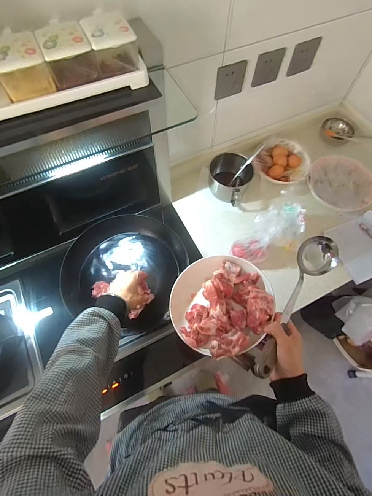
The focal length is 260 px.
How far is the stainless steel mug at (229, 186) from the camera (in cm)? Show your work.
Edges: (233, 152), (233, 206)
Actual span ~ 17.7 cm
Span in pixels = 206 - 152 = 54 px
Depth = focal length * actual span / span in pixels = 260 * 17.7 / 54 = 85.2 cm
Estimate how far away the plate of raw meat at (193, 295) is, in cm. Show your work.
Edges: (169, 305), (275, 305)
Actual span ~ 20.9 cm
Span in pixels = 275 - 169 = 106 px
Depth = focal length * actual span / span in pixels = 260 * 20.9 / 106 = 51.3 cm
